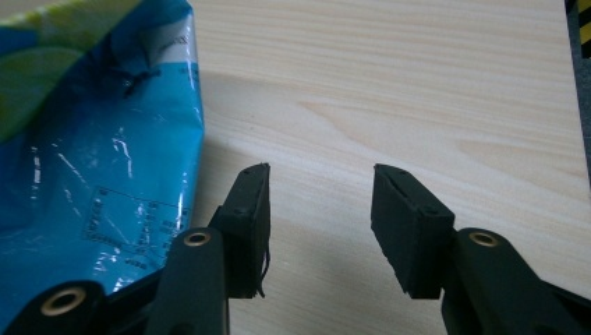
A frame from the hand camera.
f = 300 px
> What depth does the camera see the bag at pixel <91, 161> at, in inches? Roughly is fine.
About 5 inches.
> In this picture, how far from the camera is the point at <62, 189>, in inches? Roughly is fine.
About 5 inches.
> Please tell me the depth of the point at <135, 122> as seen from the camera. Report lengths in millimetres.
About 142 millimetres.
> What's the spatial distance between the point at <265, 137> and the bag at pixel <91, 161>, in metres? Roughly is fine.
About 0.08 metres.
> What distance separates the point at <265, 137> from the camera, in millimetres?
About 168 millimetres.
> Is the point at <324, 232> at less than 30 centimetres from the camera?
Yes.
